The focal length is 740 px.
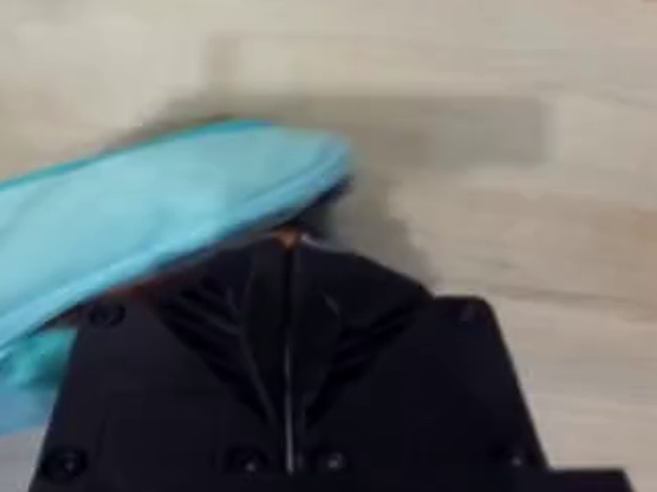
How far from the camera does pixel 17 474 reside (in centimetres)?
31.0

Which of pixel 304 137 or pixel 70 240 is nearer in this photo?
pixel 70 240

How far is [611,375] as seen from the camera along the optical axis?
342mm

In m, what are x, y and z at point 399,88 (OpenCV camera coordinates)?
(0.030, -0.067, 0.315)

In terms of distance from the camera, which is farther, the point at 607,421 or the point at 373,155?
the point at 607,421

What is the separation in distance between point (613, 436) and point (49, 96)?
0.285 meters

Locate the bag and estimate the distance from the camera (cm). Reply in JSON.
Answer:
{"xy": [31, 287], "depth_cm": 21.9}

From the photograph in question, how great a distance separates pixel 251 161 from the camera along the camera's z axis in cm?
24.9

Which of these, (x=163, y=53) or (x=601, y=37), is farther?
(x=601, y=37)

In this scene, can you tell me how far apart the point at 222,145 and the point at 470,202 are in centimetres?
11.8

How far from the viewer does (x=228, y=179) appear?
0.240m

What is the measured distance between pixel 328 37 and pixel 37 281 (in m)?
0.159

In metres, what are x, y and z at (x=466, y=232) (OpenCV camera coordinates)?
(0.059, -0.006, 0.326)

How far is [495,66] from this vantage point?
320mm

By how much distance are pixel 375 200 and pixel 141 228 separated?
12.1 cm

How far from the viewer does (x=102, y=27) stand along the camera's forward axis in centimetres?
29.6

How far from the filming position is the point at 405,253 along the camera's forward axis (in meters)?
0.323

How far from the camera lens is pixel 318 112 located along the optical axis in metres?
0.312
